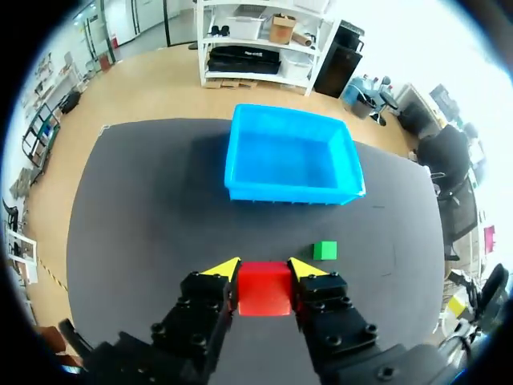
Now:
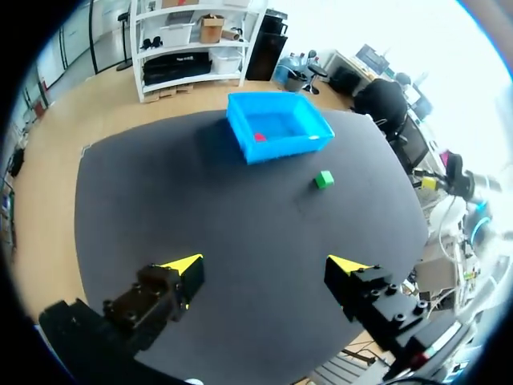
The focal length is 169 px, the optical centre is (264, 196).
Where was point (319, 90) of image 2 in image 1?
[386, 122]
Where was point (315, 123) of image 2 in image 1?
[348, 169]
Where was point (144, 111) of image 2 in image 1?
[203, 96]
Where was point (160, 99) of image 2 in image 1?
[221, 88]
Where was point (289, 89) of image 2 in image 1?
[356, 113]
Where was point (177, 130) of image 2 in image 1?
[181, 136]
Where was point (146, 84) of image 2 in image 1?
[209, 70]
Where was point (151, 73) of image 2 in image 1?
[216, 60]
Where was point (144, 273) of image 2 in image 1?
on the gripper
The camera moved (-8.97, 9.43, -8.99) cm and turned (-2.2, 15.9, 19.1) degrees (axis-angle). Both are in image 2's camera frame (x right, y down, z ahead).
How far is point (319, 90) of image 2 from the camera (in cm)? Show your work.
In image 1: (386, 122)
Lens distortion: too large to triangulate
Estimated depth ≈ 211.8 cm
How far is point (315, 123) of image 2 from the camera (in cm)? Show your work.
In image 1: (348, 169)
Lens distortion: too large to triangulate
Estimated depth ≈ 41.5 cm
